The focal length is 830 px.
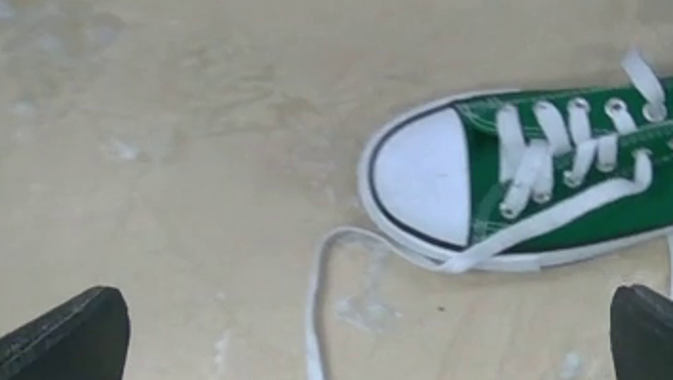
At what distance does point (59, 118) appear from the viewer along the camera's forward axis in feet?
1.666

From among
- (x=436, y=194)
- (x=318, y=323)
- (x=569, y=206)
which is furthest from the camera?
(x=318, y=323)

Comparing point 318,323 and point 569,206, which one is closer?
point 569,206

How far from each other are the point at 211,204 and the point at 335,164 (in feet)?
0.245

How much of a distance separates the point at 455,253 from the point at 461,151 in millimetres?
52

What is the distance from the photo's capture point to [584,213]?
1.285ft

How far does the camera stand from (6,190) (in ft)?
1.656

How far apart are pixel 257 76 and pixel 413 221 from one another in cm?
13.8

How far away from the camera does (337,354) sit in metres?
0.444

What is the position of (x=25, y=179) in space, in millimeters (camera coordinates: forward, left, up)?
(504, 186, 6)

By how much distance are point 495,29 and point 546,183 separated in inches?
4.46

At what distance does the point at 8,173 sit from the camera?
50.7 centimetres

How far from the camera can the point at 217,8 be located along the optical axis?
0.503m

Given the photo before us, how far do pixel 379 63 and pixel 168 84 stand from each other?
0.127 metres

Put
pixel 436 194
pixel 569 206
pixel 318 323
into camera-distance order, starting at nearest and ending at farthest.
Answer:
pixel 569 206 → pixel 436 194 → pixel 318 323

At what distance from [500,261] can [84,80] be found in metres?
0.273

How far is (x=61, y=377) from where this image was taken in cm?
12.0

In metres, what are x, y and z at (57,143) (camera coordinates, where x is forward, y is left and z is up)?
(0.505, 0.167, 0.028)

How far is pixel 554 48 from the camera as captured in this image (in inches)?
17.93

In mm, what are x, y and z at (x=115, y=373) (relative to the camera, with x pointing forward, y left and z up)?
(143, 38, -32)

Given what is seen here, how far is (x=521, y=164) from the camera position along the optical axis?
39.5 cm

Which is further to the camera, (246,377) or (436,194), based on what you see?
(246,377)
